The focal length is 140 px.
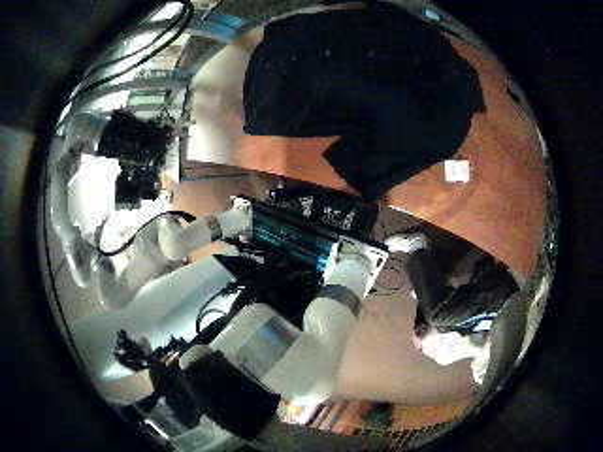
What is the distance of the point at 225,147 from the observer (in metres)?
0.447

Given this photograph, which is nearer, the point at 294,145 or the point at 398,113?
the point at 398,113

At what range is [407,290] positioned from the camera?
0.871 meters

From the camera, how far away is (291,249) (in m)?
0.472

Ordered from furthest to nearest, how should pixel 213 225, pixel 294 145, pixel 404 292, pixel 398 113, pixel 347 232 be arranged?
1. pixel 404 292
2. pixel 213 225
3. pixel 347 232
4. pixel 294 145
5. pixel 398 113

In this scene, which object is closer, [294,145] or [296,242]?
[294,145]

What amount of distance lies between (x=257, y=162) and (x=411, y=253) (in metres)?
0.977

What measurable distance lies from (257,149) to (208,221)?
28.1 centimetres

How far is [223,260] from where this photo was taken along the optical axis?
0.457 meters

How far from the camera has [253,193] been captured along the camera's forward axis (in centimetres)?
156.4

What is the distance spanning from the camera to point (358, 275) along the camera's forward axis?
11.07 inches

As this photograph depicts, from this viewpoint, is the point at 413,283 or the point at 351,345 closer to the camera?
the point at 413,283

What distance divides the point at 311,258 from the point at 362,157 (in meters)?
0.316

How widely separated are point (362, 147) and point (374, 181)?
0.215 feet

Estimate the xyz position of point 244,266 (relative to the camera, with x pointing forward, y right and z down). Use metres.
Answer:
(0.501, -0.197, 0.165)

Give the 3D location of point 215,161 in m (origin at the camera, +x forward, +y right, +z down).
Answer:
(0.501, -0.328, -0.250)

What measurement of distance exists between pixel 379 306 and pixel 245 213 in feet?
4.334

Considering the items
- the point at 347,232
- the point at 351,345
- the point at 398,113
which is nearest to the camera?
the point at 398,113

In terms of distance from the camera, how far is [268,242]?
20.63 inches

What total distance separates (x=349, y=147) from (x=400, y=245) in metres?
0.837

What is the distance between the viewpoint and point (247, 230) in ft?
1.838

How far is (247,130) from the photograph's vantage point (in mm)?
351

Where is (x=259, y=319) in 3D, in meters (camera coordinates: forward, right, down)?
(0.161, -0.049, 0.127)
